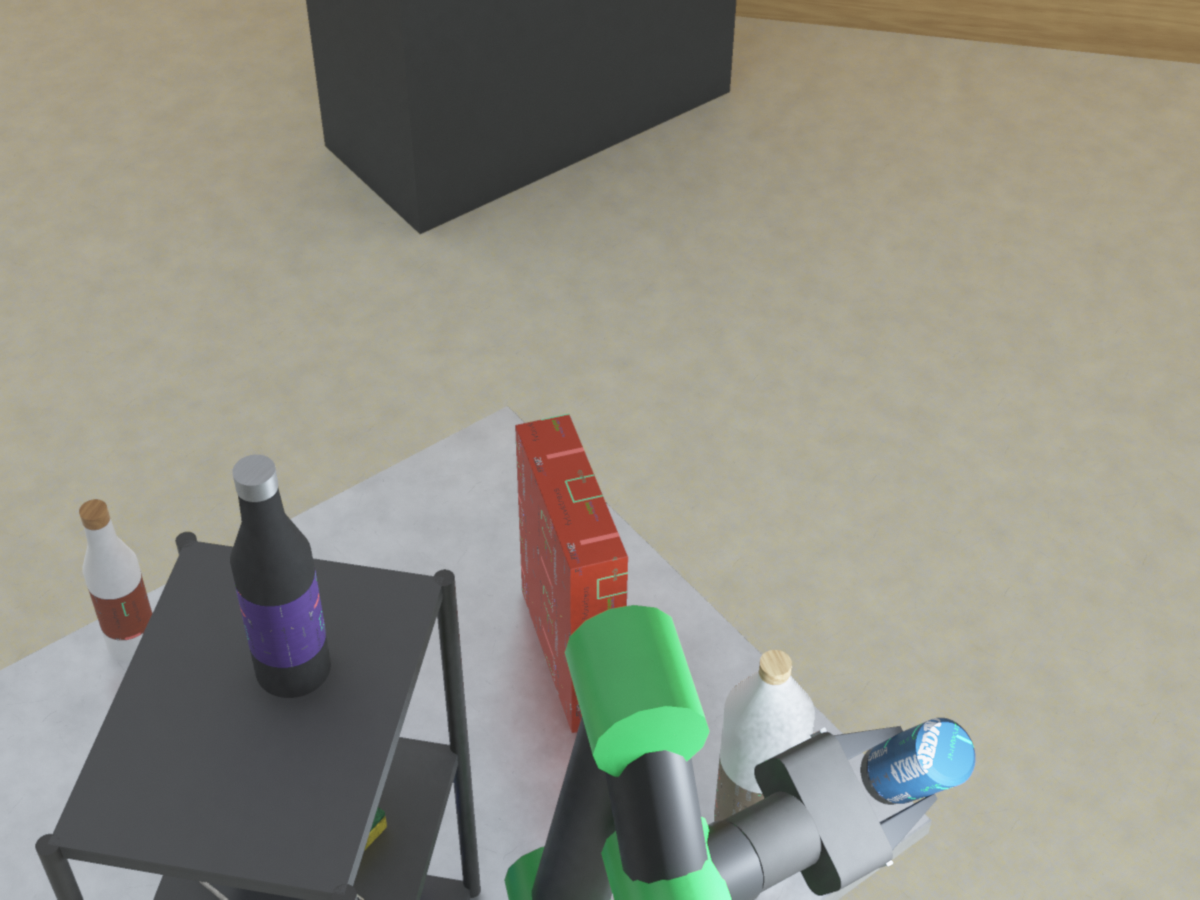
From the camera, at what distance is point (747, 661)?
2055mm

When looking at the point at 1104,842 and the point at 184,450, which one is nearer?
the point at 1104,842

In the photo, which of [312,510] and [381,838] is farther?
[312,510]

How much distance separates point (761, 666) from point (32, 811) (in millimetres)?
823

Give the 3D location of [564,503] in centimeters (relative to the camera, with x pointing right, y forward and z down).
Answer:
(-3.7, 183.8, 5.5)

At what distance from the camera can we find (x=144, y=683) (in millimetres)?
1401

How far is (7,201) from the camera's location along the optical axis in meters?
3.769

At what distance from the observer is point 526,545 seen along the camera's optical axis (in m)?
2.015

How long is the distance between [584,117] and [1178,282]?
4.203ft

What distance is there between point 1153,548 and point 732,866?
73.44 inches

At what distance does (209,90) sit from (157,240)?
1.751ft

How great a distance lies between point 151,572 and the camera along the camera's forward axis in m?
3.069

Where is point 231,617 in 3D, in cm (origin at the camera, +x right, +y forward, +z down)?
(-30.1, 144.7, 13.7)

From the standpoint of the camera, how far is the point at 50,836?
1306 millimetres

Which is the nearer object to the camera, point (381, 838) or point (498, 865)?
point (381, 838)

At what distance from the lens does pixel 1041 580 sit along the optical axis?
10.068 ft

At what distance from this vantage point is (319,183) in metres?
3.818
